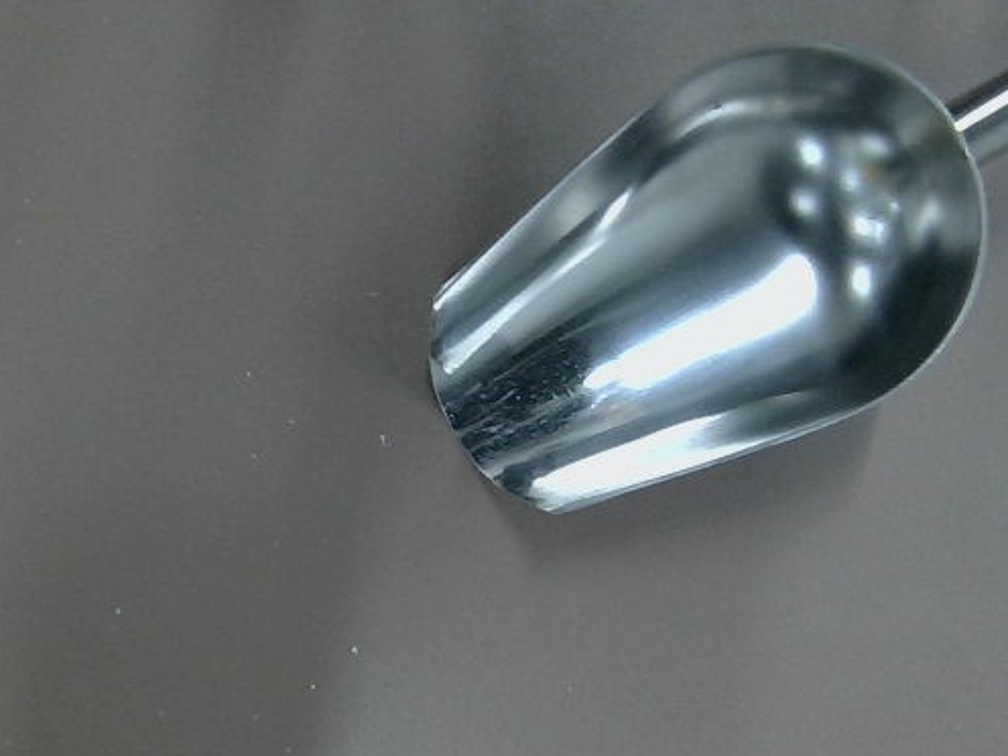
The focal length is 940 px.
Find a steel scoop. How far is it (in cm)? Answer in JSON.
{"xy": [726, 279], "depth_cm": 26.0}
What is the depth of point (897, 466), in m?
0.279
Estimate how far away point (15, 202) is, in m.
0.278
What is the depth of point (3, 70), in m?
0.277
